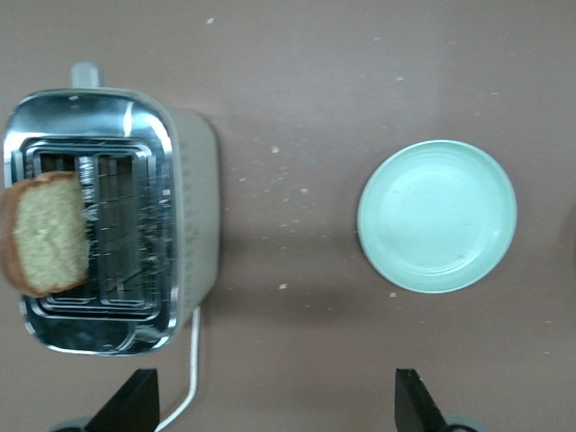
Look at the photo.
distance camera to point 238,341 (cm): 57.3
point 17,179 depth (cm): 36.9
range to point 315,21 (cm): 50.4
